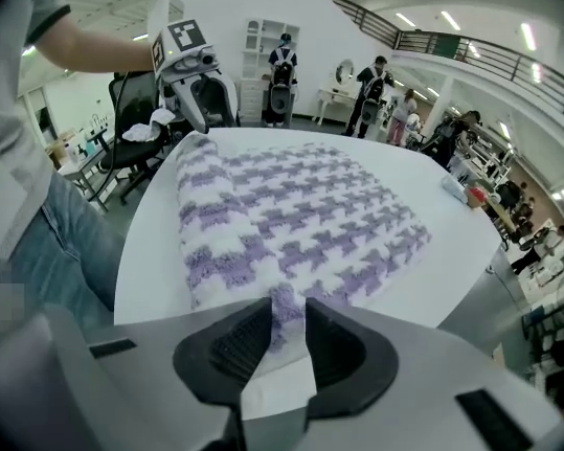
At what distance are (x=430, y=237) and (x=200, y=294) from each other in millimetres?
400

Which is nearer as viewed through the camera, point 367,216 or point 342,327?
point 342,327

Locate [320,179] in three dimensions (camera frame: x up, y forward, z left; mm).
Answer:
(92, 303, -77)

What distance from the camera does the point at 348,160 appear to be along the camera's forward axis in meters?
0.385

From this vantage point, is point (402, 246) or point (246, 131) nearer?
point (402, 246)

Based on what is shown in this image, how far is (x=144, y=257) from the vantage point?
0.165 m

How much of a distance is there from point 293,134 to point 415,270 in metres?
0.472

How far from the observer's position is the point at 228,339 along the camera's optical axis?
0.208ft

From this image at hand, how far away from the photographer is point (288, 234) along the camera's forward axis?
0.212 m

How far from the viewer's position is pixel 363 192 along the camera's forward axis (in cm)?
30.0

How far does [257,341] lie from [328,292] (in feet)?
0.352

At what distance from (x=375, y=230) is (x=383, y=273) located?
0.249ft

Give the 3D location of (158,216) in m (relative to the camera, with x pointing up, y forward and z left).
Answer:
(0.014, 0.206, 0.186)

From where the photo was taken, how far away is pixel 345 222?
0.240 m

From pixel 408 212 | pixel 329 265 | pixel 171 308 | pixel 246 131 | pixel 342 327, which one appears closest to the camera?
pixel 342 327

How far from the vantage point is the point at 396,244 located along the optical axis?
0.228 metres

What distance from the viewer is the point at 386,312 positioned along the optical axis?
162 millimetres

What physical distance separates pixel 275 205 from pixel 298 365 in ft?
0.678

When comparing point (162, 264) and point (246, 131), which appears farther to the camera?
point (246, 131)

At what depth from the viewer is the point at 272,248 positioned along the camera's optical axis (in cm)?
19.7

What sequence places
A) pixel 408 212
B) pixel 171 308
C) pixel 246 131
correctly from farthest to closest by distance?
1. pixel 246 131
2. pixel 408 212
3. pixel 171 308

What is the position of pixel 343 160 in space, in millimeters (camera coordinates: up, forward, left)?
(170, 380, -161)

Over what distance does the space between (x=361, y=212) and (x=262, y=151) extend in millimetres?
257
